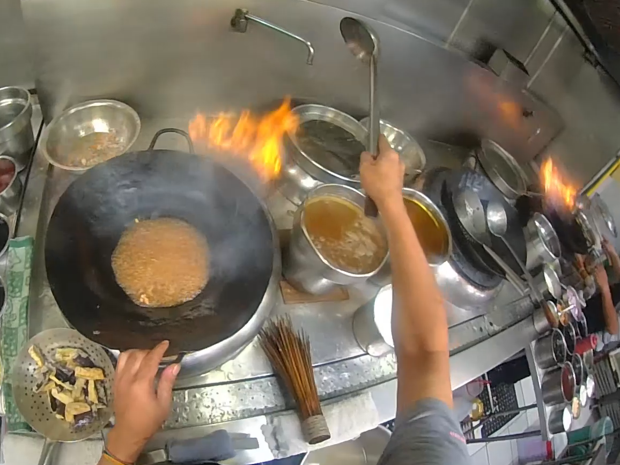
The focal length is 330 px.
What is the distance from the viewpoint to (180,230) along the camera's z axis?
66.5cm

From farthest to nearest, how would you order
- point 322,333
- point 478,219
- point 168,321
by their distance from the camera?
1. point 478,219
2. point 322,333
3. point 168,321

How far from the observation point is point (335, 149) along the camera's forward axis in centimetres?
97.5

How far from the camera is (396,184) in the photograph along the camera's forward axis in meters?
0.51

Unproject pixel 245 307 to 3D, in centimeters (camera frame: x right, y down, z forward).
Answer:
(-11.3, 13.4, 57.4)

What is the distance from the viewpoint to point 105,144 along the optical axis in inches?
31.71

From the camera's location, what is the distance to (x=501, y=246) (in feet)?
3.50

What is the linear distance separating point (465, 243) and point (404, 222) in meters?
0.59

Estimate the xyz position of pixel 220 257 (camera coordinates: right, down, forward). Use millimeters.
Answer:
(-174, 49, 625)

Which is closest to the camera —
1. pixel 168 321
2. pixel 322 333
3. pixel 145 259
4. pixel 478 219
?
pixel 168 321

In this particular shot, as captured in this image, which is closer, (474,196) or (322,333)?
(322,333)

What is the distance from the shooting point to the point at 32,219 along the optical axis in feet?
1.99

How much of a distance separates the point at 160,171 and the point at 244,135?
0.20 m

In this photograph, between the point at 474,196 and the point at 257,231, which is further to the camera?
the point at 474,196

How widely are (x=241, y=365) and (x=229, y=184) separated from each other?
406mm

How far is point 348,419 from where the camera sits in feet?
2.11

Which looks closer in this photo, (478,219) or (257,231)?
(257,231)

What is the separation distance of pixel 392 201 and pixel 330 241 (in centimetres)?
26.2

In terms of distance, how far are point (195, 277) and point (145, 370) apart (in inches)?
10.80

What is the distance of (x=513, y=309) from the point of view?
1130 millimetres

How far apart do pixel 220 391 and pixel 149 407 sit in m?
0.30

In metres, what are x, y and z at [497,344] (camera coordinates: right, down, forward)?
(0.678, 0.365, 0.973)

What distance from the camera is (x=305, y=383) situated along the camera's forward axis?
2.088ft
